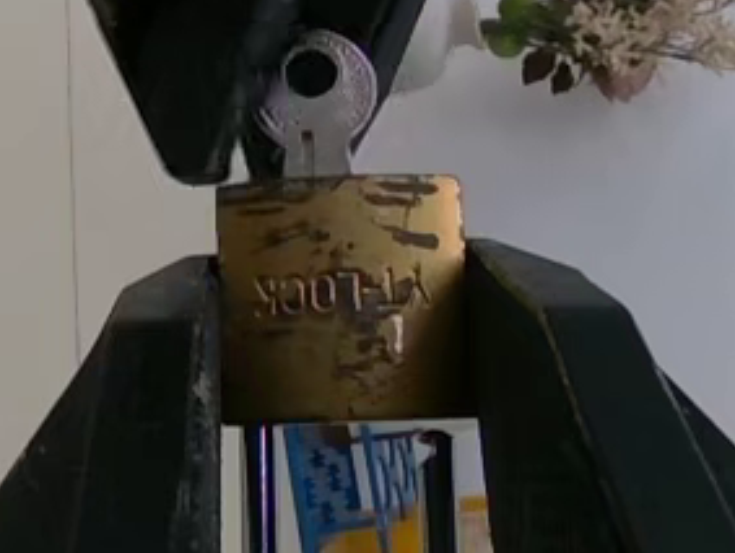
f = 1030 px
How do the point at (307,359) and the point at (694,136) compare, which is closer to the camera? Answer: the point at (307,359)
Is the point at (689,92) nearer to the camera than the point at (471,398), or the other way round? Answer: the point at (471,398)
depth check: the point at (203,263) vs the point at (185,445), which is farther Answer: the point at (203,263)
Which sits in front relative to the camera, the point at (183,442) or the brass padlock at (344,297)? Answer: the point at (183,442)
